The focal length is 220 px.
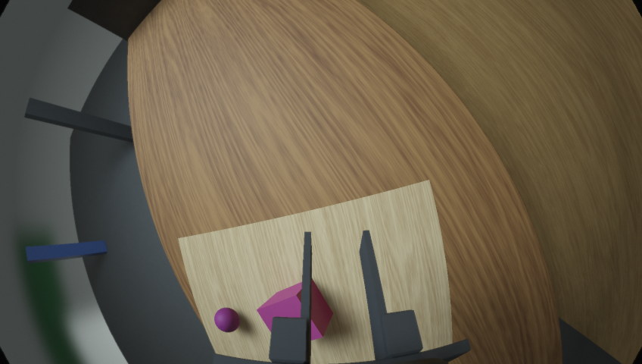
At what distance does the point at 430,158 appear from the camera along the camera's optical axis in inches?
9.51

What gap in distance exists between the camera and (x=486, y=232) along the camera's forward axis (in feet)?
0.71

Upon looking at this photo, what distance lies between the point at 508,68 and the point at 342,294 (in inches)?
18.93

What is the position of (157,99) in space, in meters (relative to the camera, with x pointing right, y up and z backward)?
(-0.354, 0.176, -0.372)

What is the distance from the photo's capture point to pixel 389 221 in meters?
0.25

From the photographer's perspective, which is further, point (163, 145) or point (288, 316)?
point (163, 145)

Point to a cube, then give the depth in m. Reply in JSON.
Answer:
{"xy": [292, 309], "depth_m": 0.211}

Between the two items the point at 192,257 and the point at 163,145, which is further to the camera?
the point at 163,145

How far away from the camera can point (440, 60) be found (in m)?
0.48

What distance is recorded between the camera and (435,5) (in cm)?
33.2

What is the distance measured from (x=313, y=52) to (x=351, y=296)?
334 millimetres

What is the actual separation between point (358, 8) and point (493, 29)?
0.820 feet

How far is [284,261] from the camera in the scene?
0.906ft

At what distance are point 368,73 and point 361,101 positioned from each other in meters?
0.04

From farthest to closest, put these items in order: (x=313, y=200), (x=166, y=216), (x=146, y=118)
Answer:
(x=146, y=118) > (x=166, y=216) > (x=313, y=200)

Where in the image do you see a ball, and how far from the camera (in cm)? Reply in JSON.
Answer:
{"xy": [228, 319], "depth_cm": 25.8}

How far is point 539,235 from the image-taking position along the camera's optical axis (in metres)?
0.41

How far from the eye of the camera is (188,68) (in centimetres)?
35.2

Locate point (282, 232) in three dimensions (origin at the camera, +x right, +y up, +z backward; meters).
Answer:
(-0.049, -0.064, -0.279)
